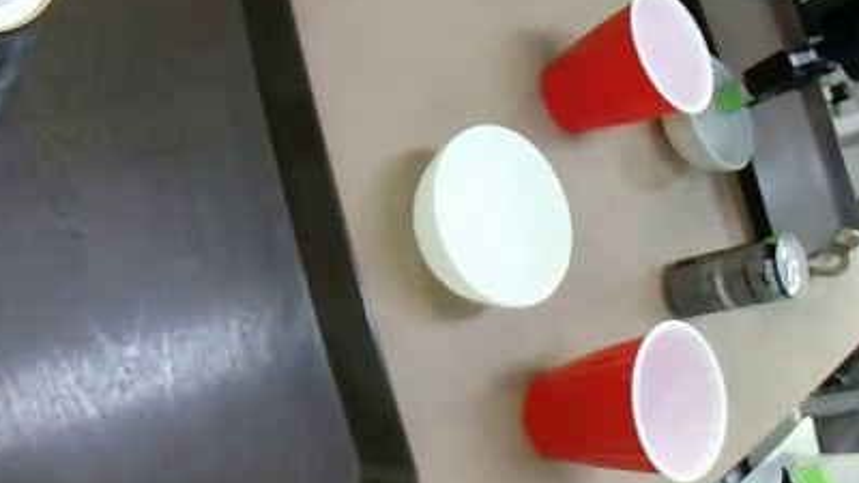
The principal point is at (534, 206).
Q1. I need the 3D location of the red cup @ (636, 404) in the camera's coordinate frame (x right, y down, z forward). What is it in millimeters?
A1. (58, 110, 423)

